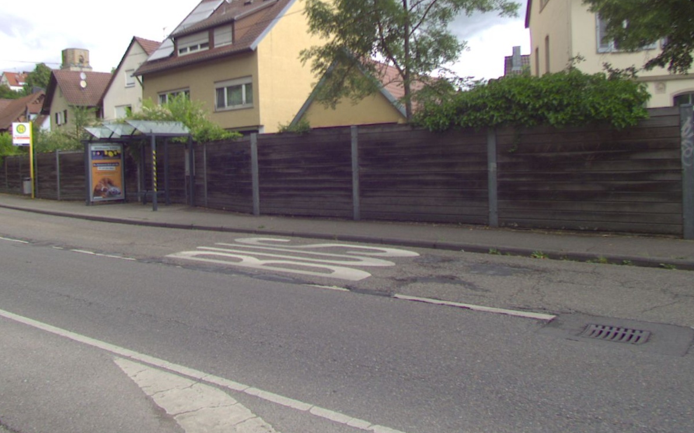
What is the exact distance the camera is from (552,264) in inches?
338

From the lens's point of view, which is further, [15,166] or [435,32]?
[15,166]

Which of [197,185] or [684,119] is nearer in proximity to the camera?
[684,119]

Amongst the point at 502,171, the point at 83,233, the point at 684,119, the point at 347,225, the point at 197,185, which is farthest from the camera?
the point at 197,185

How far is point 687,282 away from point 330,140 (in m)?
7.74

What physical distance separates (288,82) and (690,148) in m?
21.7

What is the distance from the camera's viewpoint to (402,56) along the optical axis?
46.7 feet

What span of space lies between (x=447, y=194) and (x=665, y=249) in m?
4.05

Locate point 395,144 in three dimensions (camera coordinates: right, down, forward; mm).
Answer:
(1003, -1499, 12599)

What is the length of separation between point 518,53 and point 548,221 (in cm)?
4231

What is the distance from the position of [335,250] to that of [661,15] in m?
7.34

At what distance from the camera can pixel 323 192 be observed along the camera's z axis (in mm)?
13663

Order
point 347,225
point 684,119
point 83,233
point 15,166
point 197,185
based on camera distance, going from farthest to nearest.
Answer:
point 15,166
point 197,185
point 83,233
point 347,225
point 684,119

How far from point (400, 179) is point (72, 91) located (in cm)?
4397

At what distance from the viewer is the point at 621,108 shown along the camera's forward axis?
10.1 metres

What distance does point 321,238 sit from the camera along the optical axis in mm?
11293

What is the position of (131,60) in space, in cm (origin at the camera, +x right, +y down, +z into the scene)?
(-1664, -1163, 4241)

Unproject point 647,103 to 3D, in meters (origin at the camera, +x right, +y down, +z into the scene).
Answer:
(4.83, -1.83, 10.20)

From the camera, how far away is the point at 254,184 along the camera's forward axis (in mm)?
14844

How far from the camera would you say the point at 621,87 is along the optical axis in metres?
10.3

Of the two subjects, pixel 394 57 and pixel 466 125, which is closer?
pixel 466 125

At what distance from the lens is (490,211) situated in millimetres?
11687

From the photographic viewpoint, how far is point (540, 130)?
11.1 m
